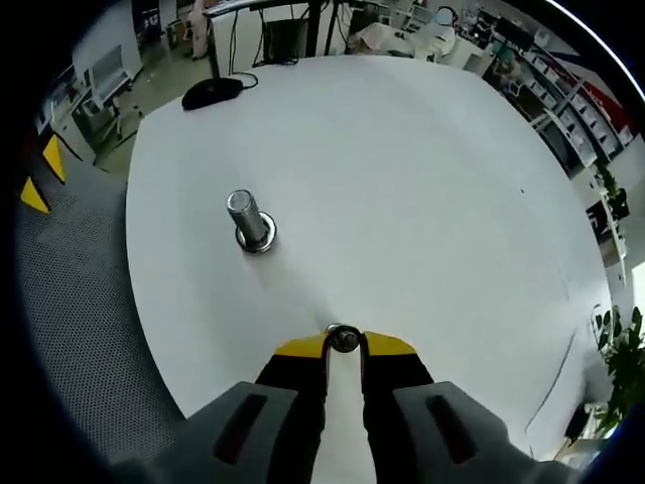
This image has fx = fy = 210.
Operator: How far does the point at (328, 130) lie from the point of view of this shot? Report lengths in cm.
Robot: Approx. 24.7 centimeters
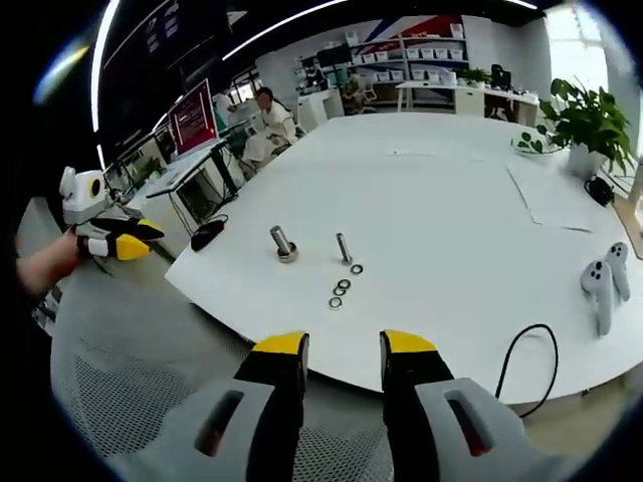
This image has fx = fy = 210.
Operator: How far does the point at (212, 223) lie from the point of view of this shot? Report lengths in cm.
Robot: Approx. 50.3 centimeters
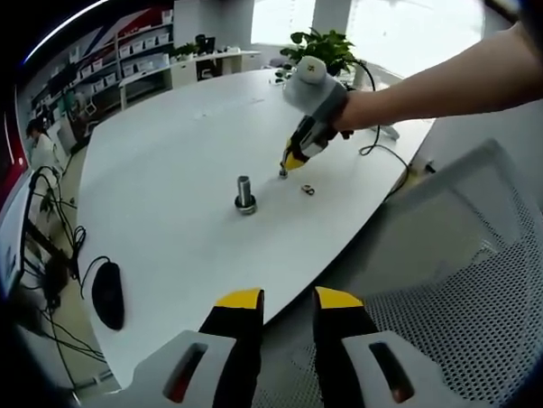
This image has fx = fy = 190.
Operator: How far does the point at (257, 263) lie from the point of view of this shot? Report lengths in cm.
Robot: Approx. 26.5 centimeters
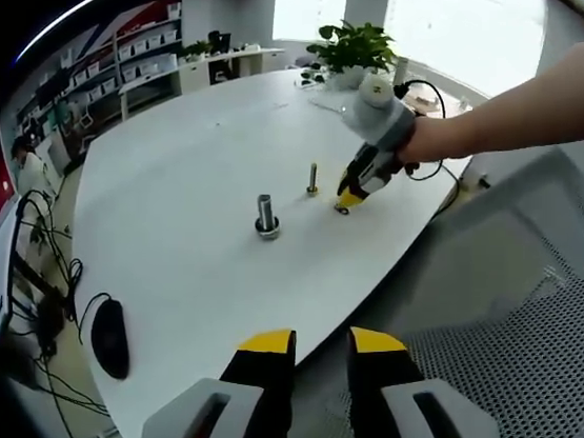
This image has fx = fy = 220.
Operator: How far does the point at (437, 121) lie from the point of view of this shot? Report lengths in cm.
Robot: Approx. 20.5 centimeters
